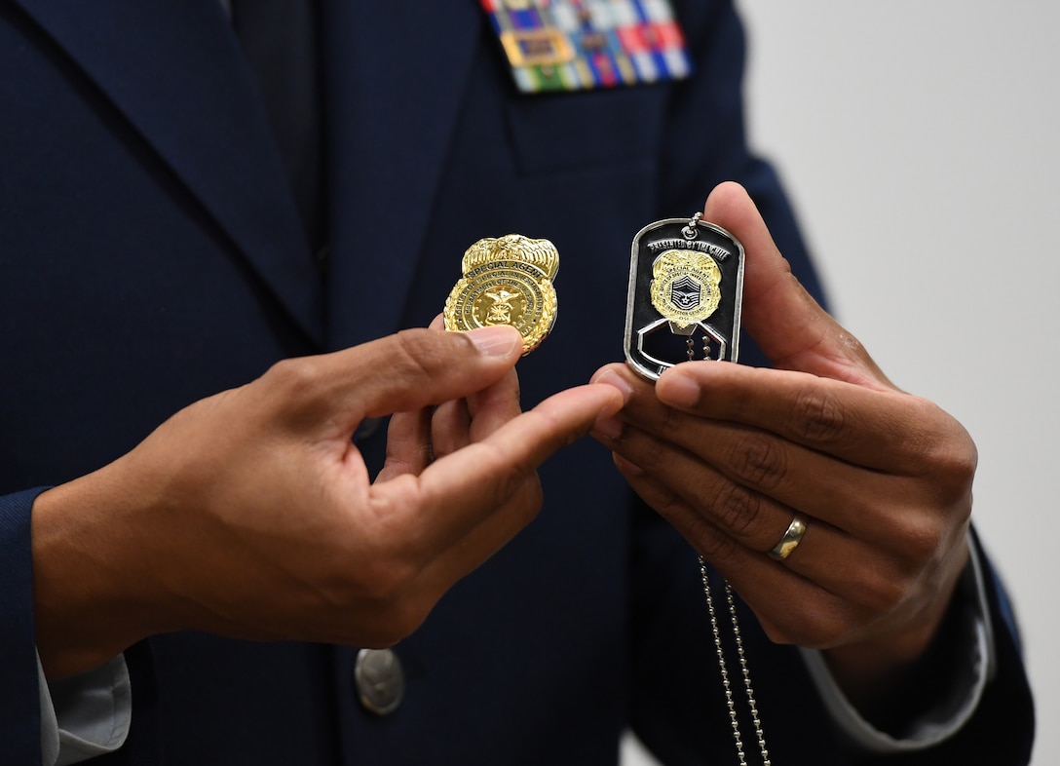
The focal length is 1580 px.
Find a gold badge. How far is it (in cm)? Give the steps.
Pixel: (507, 287)
Endpoints: (443, 314), (558, 266)
Span in pixels = √((558 − 443)² + (314 − 266)²) = 125 px
Physical span ≈ 4.0 cm
Depth = focal length × physical span ÷ span in pixels = 1580 × 4.0 ÷ 125 = 50.6 cm
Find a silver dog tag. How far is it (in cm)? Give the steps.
Pixel: (683, 296)
Endpoints: (655, 379), (698, 213)
Span in pixels = √((698 − 655)² + (379 − 213)²) = 171 px
Physical span ≈ 5.4 cm
Depth = focal length × physical span ÷ span in pixels = 1580 × 5.4 ÷ 171 = 49.9 cm
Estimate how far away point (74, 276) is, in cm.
52.4
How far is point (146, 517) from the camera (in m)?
0.45
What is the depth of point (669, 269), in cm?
49.8
